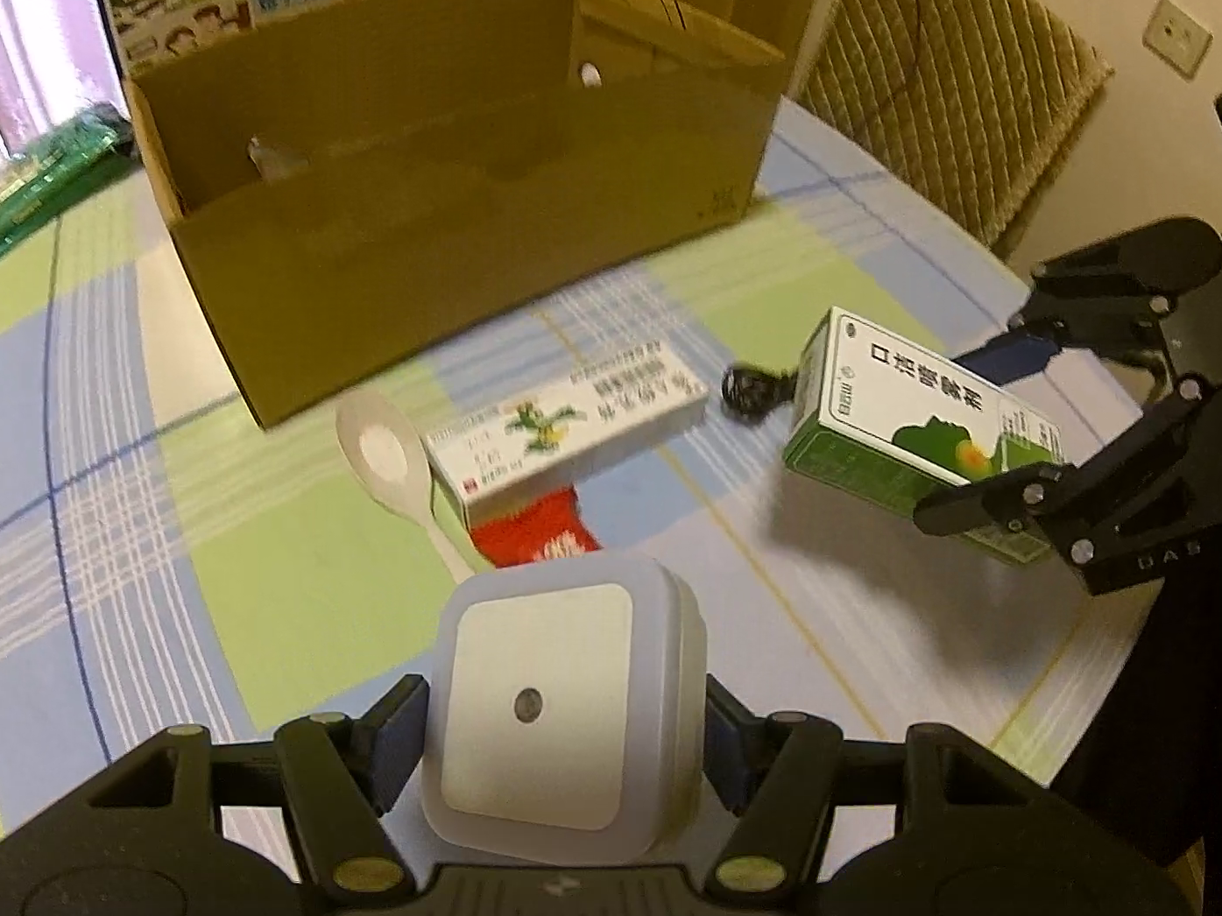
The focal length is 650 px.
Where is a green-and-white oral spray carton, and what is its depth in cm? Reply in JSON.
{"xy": [894, 421], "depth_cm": 19.3}
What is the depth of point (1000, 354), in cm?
19.5
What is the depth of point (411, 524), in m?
0.28
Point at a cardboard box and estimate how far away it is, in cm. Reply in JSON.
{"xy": [466, 180], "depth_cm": 24.8}
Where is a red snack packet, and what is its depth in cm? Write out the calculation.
Pixel: (544, 532)
Edges: (489, 560), (579, 519)
Size in the image = √((579 - 489)² + (560 - 519)²) = 99 px
Real size ≈ 3.9 cm
Depth = focal length × real size / size in the image = 650 × 3.9 / 99 = 25.6 cm
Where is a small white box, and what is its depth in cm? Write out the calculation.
Pixel: (510, 453)
Edges: (548, 382), (591, 473)
Size in the image = √((591 - 548)² + (473 - 382)²) = 101 px
Real size ≈ 4.5 cm
Depth = focal length × real size / size in the image = 650 × 4.5 / 101 = 29.0 cm
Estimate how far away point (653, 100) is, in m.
0.26
